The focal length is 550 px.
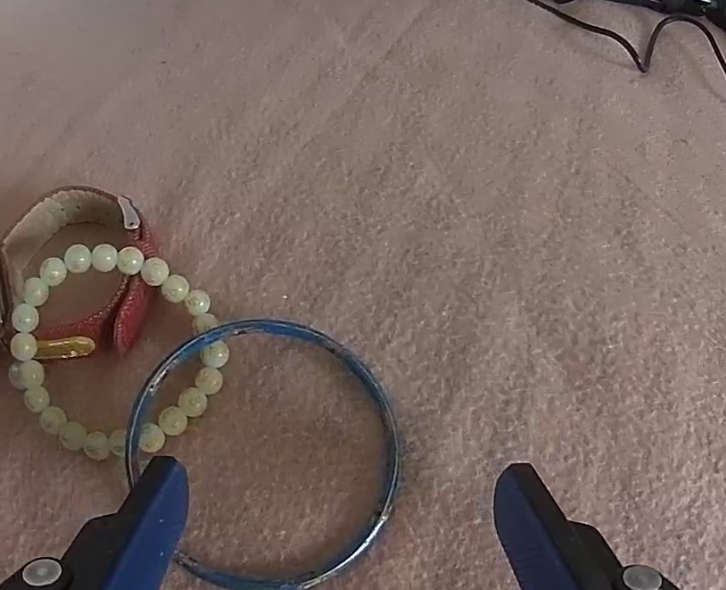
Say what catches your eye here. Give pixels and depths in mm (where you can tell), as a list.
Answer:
- pink blanket [555, 280]: 164 mm
- blue bangle [265, 454]

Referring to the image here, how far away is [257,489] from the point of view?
0.424ft

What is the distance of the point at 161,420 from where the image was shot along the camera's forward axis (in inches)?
5.28

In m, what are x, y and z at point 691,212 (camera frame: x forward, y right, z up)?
(0.185, 0.128, 0.033)

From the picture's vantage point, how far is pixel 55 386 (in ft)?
0.460

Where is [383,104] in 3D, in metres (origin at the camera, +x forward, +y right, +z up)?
(0.206, 0.009, 0.074)

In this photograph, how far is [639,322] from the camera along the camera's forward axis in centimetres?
15.7

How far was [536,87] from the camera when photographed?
21.7cm

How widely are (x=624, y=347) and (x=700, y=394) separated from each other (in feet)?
0.098

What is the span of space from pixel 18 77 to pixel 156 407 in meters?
0.203

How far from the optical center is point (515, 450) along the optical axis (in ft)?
0.446

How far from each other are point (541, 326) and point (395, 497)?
0.216ft

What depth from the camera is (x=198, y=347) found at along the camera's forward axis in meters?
0.141

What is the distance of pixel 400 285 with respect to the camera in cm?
16.2

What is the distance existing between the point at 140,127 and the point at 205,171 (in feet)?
0.138

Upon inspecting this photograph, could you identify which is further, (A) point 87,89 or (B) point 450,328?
(A) point 87,89

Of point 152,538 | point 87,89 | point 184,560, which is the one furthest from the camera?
point 87,89

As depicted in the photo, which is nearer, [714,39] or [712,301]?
[712,301]
